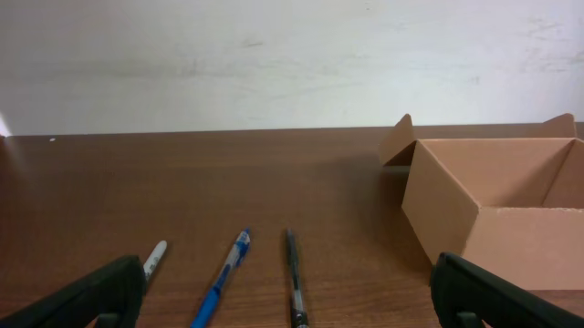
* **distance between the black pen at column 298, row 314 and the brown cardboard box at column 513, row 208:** 194 millimeters
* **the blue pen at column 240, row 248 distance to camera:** 325 millimeters
